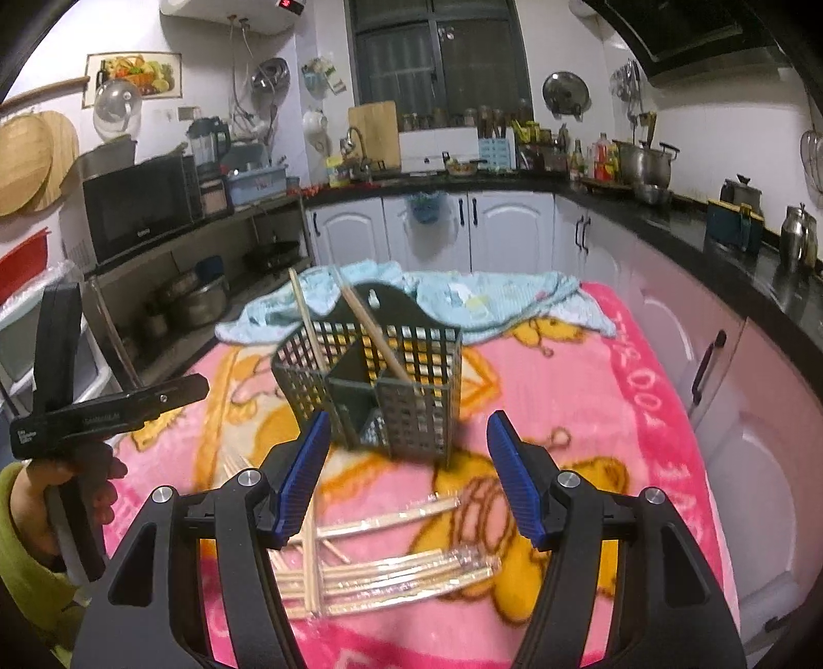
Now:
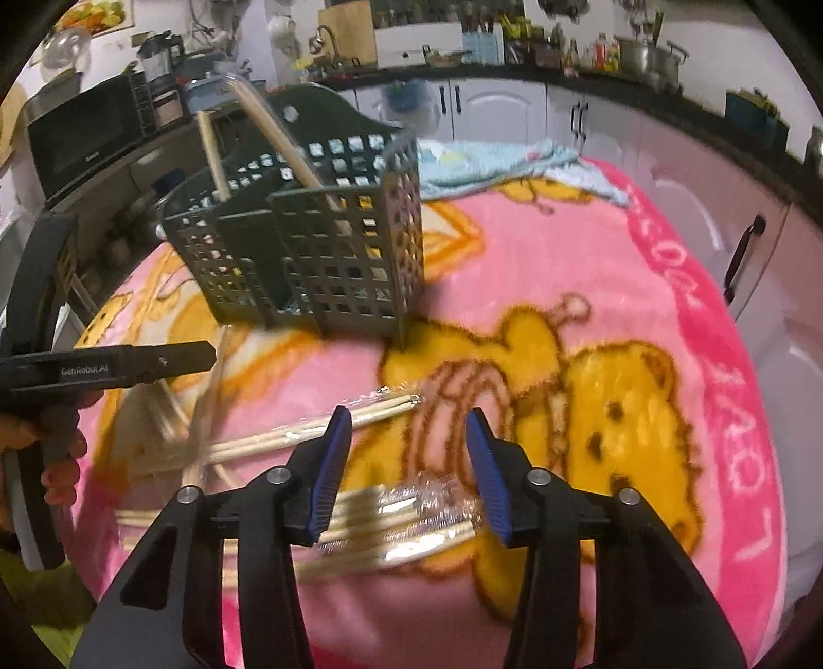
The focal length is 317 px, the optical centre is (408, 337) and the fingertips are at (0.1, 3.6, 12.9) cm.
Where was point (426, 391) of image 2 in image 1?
[463, 496]
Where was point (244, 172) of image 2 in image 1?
[330, 330]
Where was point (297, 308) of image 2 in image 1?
[374, 438]
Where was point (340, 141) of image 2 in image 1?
[409, 328]
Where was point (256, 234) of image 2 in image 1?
[355, 394]
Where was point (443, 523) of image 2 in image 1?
[474, 568]
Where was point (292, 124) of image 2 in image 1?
[375, 309]
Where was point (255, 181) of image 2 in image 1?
[347, 349]
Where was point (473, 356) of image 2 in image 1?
[491, 474]
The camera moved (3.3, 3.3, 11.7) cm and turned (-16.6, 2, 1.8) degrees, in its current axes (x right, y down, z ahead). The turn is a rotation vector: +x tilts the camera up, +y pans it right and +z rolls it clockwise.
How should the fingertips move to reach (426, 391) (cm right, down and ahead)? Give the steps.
In image 1: (463, 496)
Lens distortion: too large to triangulate
Depth ≈ 17.7 cm
Right of the camera = (x - centre x) × depth / focal length = (426 - 408) × 17.7 / 317 = 1.0 cm
Down from the camera = (y - centre y) × depth / focal length = (391 - 337) × 17.7 / 317 = 3.0 cm
From the fingertips = (right, down, depth) - fingertips = (1.0, 3.0, 17.7) - (0.1, 3.6, 12.9) = (0.9, -0.6, 4.8) cm
Between the fingers? no
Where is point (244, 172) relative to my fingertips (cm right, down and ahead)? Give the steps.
In image 1: (330, 330)
Lens distortion: too large to triangulate
Depth ≈ 20.2 cm
Right of the camera ≈ -13.1 cm
Down from the camera ≈ -13.2 cm
From the fingertips = (right, down, depth) - fingertips = (-13.1, -13.2, 20.2) - (0.1, 3.6, 12.9) = (-13.2, -16.8, 7.3) cm
Between the fingers? no
